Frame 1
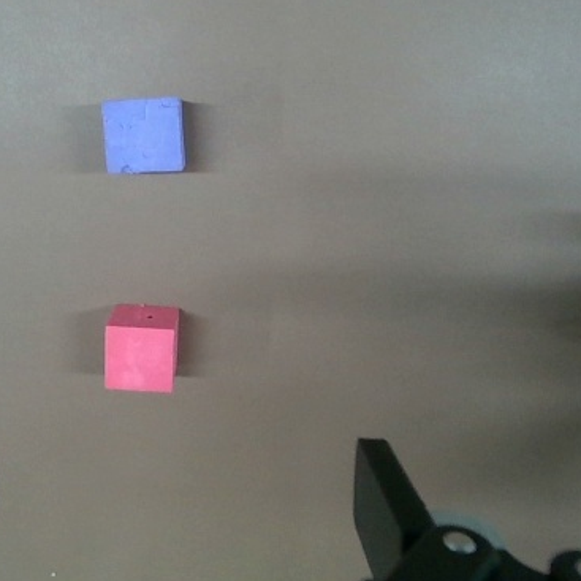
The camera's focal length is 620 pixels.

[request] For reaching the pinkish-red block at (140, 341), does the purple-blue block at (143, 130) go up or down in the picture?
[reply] down
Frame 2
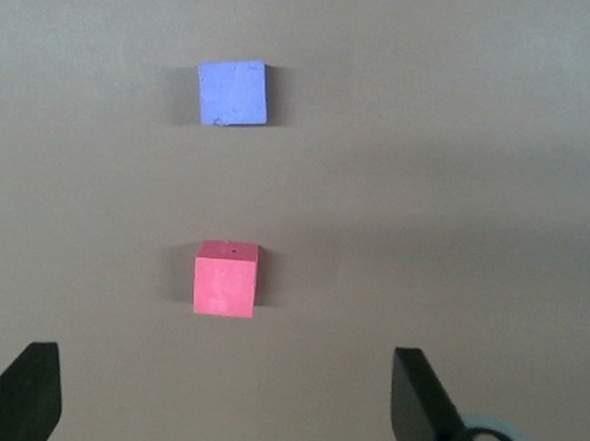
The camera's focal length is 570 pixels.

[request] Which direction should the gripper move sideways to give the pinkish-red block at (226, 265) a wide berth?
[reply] right
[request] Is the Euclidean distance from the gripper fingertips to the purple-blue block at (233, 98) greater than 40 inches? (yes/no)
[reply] no
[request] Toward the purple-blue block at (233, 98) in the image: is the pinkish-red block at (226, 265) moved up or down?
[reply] up
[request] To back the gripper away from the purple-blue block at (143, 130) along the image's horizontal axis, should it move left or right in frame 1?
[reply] right
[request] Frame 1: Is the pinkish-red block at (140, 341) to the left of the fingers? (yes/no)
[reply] yes
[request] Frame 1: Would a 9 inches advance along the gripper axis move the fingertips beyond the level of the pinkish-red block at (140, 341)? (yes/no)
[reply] no
